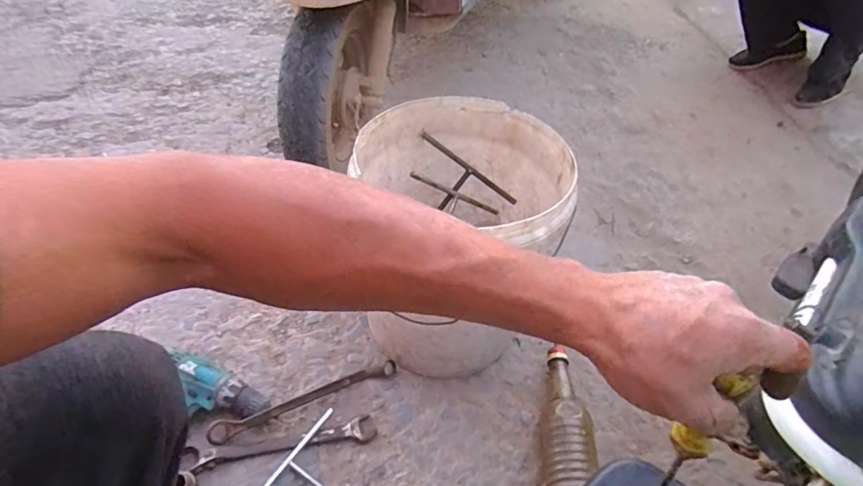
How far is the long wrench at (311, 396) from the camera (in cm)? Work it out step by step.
Opposite edges: (205, 437), (393, 362)
Physical span parallel to the image plane ≈ 30.8 cm
Apparent span = √((393 − 205)² + (437 − 362)²) = 202 px
Focal length ≈ 480 px
Depth = focal length × physical span ÷ apparent span = 480 × 30.8 ÷ 202 = 73.2 cm
